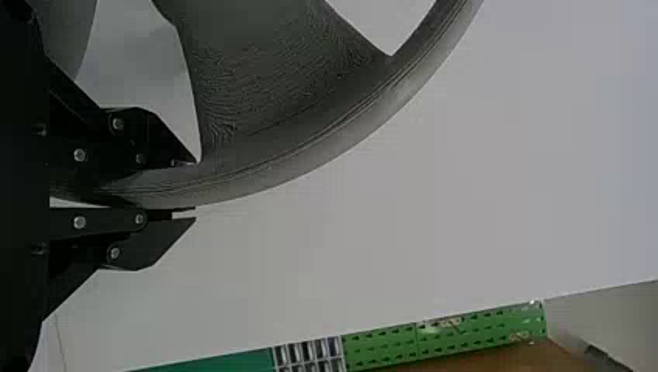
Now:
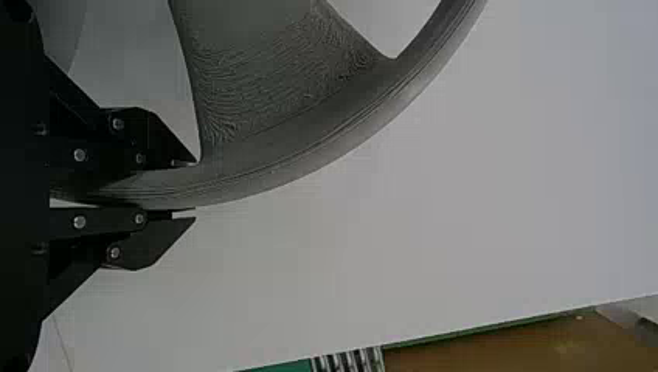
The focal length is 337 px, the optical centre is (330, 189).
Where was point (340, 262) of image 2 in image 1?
[302, 265]
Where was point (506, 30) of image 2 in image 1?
[434, 94]
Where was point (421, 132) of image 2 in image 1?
[369, 165]
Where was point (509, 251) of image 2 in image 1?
[435, 261]
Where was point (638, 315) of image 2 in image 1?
[585, 342]
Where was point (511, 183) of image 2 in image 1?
[436, 208]
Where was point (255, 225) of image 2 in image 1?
[235, 232]
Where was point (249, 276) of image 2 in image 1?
[226, 275]
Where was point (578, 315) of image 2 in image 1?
[530, 340]
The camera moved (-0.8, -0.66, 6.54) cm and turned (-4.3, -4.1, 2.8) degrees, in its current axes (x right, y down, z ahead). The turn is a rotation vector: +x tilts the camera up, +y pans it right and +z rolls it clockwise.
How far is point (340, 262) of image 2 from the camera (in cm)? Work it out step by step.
Same point in image 1: (302, 265)
Lens distortion: small
Corrected for the turn = (302, 265) rotated by (4.3, 4.1, -2.8) degrees = (329, 239)
Disparity in y = 239 - 262 = -23 px
Pixels from centre = 239 - 189 = 50 px
Depth = (focal length · move down - pixels from centre · move ahead) / disparity = (337 · (-0.66) - 50 · 6.54) / (-23) = (-222.42 - 327) / (-23) = -549.42 / (-23) = 23.9 cm
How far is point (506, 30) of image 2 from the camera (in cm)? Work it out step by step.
Same point in image 1: (434, 94)
Lens distortion: small
Corrected for the turn = (434, 94) rotated by (4.3, 4.1, -2.8) degrees = (458, 57)
Disparity in x = 458 - 506 = -48 px
Pixels from centre = 458 - 330 = 128 px
Depth = (focal length · move right - pixels from centre · move ahead) / disparity = (337 · (-0.8) - 128 · 6.54) / (-48) = (-269.6 - 837.12) / (-48) = -1106.72 / (-48) = 23.1 cm
